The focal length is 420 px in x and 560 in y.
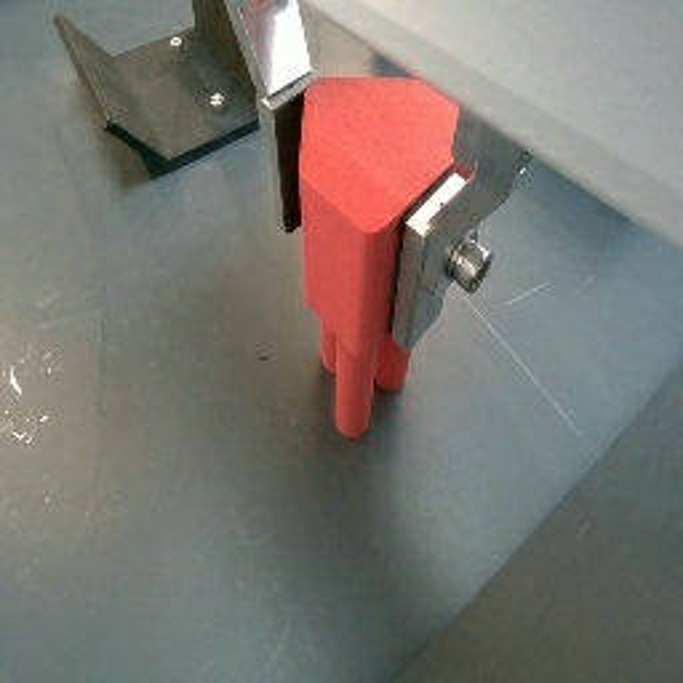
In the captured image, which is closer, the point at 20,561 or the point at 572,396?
the point at 20,561

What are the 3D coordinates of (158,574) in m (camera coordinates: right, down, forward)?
(-0.067, 0.067, 0.159)

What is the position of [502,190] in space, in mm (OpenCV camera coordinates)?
(42, -28, 104)

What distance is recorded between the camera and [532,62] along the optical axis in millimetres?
63

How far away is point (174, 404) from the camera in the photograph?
0.192m

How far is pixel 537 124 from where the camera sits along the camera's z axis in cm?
6.5

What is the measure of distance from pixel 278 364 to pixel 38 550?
0.367 feet

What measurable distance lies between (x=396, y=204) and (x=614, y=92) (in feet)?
0.201

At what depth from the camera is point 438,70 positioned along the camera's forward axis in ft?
0.245

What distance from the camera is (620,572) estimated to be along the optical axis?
0.133m

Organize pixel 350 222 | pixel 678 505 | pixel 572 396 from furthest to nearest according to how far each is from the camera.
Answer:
pixel 572 396, pixel 678 505, pixel 350 222

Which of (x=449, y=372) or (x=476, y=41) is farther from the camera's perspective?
(x=449, y=372)

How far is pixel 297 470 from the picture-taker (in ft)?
0.586

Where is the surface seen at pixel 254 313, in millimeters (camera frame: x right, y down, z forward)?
(-41, -11, 216)

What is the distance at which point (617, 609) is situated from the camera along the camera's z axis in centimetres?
12.5

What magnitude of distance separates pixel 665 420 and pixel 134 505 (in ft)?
0.736

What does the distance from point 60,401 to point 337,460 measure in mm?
131

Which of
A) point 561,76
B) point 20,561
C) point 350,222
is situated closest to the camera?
point 561,76

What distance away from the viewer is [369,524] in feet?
0.553

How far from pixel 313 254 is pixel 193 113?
0.201 meters

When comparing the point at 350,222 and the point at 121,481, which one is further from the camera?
the point at 121,481

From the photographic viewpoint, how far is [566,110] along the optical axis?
6.2 cm

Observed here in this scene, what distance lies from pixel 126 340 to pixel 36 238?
0.088 m
